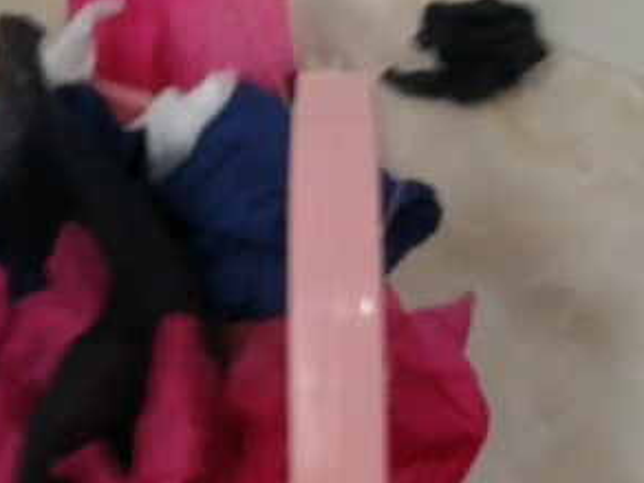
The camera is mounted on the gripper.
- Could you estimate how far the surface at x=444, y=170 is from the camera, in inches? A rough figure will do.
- 12 in.
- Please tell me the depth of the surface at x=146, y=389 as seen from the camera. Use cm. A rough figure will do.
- 20 cm.
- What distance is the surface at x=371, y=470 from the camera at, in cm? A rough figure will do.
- 11 cm.
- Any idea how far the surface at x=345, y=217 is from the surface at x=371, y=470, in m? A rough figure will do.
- 0.03 m.
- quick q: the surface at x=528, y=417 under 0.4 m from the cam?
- Yes.
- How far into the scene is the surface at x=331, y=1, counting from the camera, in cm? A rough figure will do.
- 33 cm.
